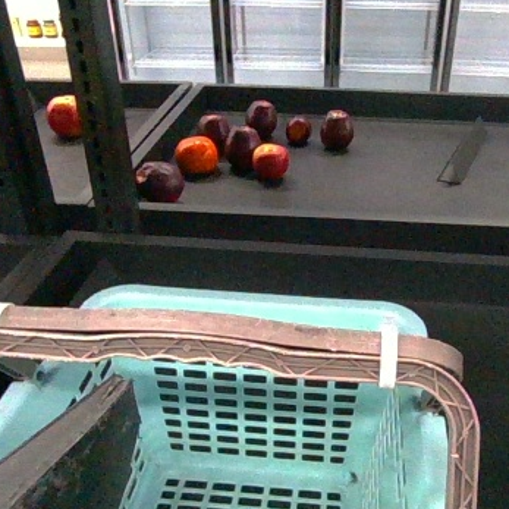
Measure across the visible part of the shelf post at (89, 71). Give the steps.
Real span ≈ 5.7 cm
Opposite edges: (72, 74), (117, 67)
Span in pixels = sqrt((117 - 72)^2 + (74 - 67)^2) = 46 px
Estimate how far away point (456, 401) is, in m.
0.275
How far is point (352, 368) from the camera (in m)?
0.282
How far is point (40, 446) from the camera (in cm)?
8.0
